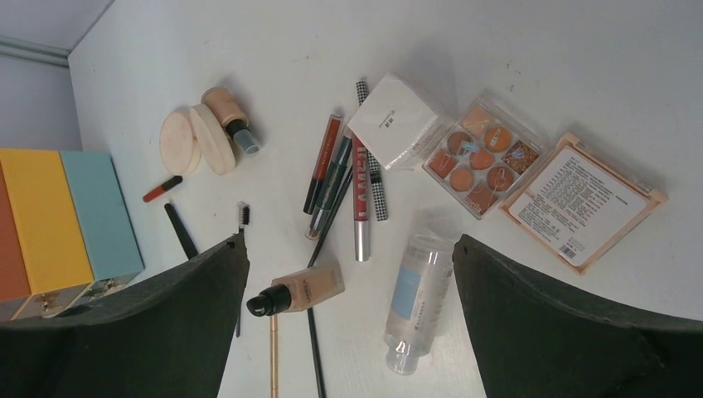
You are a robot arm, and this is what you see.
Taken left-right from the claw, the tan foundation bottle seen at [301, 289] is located 1.8 inches to the left.
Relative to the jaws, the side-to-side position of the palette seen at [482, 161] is 3.9 inches to the right.
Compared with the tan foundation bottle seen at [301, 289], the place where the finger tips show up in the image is higher.
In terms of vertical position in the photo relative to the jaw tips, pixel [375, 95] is further up.
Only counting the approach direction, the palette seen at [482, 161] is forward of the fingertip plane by 4.3 inches.
